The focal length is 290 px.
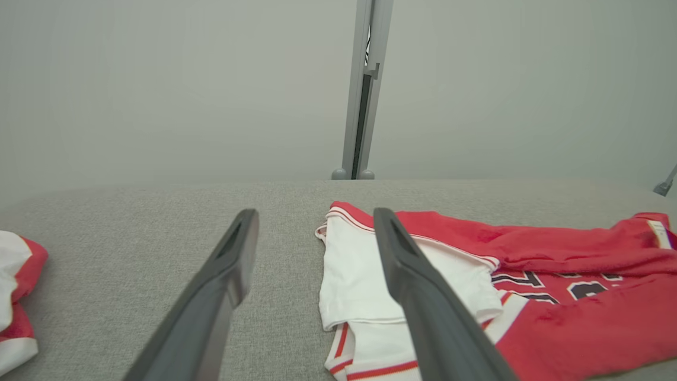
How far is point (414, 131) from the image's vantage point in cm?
75.6

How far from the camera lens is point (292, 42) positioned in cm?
61.9

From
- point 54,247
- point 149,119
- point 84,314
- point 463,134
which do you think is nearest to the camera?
point 84,314

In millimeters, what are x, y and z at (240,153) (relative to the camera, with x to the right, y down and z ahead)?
(-246, -93, 717)

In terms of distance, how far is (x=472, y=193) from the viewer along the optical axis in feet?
1.423

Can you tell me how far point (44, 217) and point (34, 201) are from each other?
0.068 meters

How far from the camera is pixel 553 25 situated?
672mm

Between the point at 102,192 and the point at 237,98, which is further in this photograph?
the point at 237,98

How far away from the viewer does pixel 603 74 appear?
0.749 m

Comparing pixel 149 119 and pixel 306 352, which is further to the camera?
pixel 149 119

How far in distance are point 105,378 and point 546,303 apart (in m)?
0.316

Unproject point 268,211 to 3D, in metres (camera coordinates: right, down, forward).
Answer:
(-0.083, 0.025, 0.340)

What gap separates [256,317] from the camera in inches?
8.32

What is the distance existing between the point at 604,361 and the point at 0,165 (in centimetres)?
109.9

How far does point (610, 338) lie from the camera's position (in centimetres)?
19.7

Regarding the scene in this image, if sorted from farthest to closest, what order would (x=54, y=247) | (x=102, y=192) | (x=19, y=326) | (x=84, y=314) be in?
(x=102, y=192) > (x=54, y=247) > (x=84, y=314) > (x=19, y=326)

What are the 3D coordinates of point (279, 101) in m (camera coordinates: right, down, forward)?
(-0.137, -0.208, 0.673)

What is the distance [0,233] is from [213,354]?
0.335 metres

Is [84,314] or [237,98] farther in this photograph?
[237,98]

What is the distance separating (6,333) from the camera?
6.13 inches

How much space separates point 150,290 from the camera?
225 mm

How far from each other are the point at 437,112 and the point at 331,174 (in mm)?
310

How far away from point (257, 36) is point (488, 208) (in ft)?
1.799
